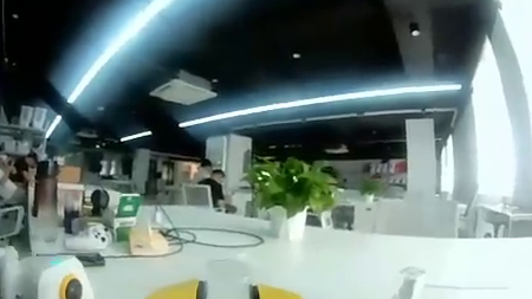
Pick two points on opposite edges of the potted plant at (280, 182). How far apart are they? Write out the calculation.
True span ≈ 25.9 cm
Opposite edges: (259, 161), (307, 209)
Span in the image = √((307 − 259)² + (209 − 161)²) = 68 px
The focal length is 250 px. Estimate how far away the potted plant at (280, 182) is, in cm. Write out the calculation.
Distance from the camera = focal length × true span / span in the image = 250 × 25.9 / 68 = 95.2 cm
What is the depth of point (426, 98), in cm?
354.5
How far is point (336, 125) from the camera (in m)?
5.136
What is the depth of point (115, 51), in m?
2.641
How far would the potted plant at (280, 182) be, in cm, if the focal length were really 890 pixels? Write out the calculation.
Distance from the camera = focal length × true span / span in the image = 890 × 25.9 / 68 = 339.0 cm
